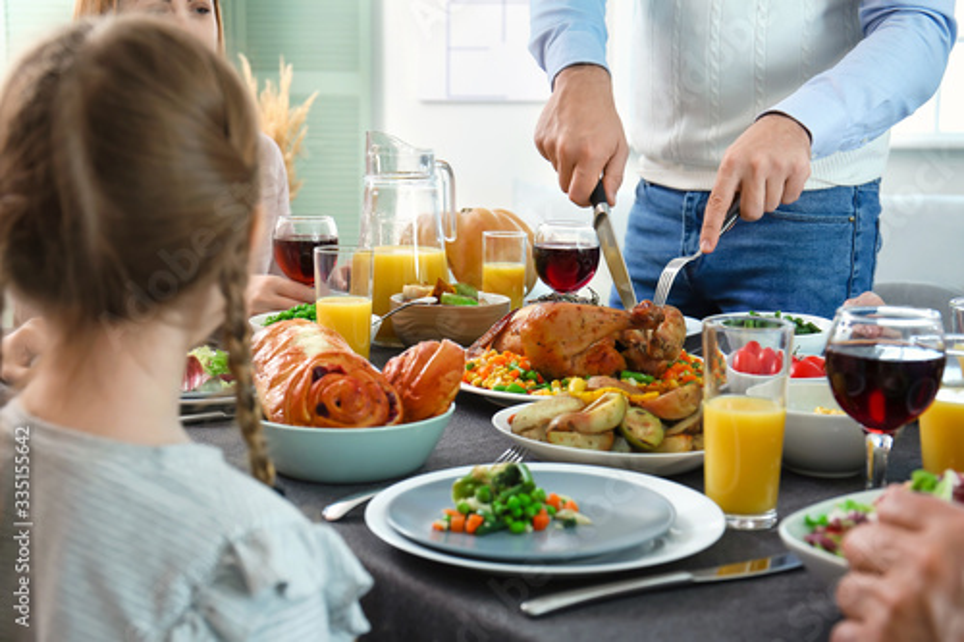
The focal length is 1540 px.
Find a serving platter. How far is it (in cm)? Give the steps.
Position in the image: (642, 556)
Edge pixels: (373, 533), (723, 525)
Size in the image = √((723 - 373)² + (533 - 525)²) = 350 px
Actual size ≈ 26.8 cm
Distance = focal length × actual size / size in the image = 1540 × 26.8 / 350 = 117.9 cm
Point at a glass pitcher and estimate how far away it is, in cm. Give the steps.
Position in the image: (405, 218)
Edge pixels: (396, 344), (405, 143)
Size in the image = √((405 - 396)² + (344 - 143)²) = 201 px
Actual size ≈ 25.0 cm
Distance = focal length × actual size / size in the image = 1540 × 25.0 / 201 = 191.5 cm
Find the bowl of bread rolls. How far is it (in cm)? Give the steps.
Position in the image: (349, 403)
Edge pixels: (259, 394), (450, 415)
Size in the image = √((450 - 259)² + (415 - 394)²) = 192 px
Actual size ≈ 16.5 cm
Distance = focal length × actual size / size in the image = 1540 × 16.5 / 192 = 132.3 cm
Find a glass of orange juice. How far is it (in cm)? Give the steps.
Position in the image: (745, 415)
Edge pixels: (743, 529), (745, 315)
Size in the image = √((745 - 743)² + (529 - 315)²) = 214 px
Actual size ≈ 17.1 cm
Distance = focal length × actual size / size in the image = 1540 × 17.1 / 214 = 123.1 cm
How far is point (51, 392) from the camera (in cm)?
107.7
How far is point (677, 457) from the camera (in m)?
1.303
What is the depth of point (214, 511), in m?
1.012
